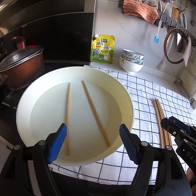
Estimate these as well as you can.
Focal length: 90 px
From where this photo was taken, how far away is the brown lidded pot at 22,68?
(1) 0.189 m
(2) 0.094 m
(1) 0.189 m
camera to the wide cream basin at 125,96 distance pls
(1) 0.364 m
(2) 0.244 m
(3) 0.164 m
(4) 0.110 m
(2) 0.244 m
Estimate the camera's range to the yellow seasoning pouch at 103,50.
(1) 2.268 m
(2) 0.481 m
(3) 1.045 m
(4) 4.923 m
(2) 0.481 m
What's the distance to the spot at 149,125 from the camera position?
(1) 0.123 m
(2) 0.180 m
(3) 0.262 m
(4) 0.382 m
(3) 0.262 m
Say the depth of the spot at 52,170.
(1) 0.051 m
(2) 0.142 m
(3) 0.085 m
(2) 0.142 m
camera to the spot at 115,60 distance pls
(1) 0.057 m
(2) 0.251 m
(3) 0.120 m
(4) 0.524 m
(4) 0.524 m
